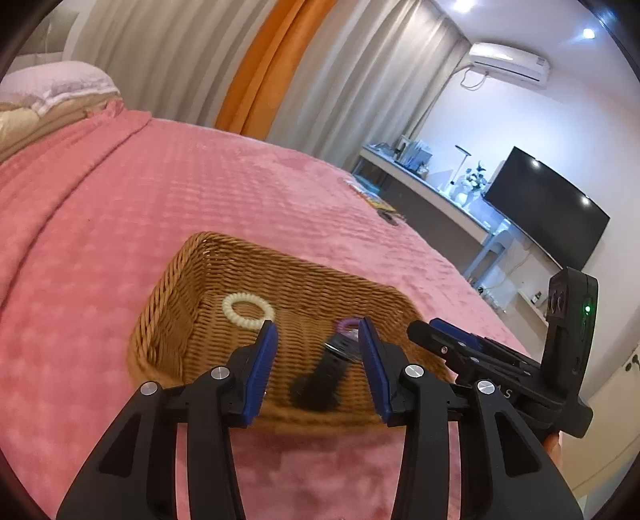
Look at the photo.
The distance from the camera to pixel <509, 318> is 1.39 meters.
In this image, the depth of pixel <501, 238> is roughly 1.24 meters.
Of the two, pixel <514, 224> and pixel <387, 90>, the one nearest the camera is pixel <514, 224>.
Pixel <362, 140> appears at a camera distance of 2.02 meters.
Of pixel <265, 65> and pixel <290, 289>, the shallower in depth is pixel <290, 289>.
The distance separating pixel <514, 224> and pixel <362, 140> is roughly 1.48 meters.
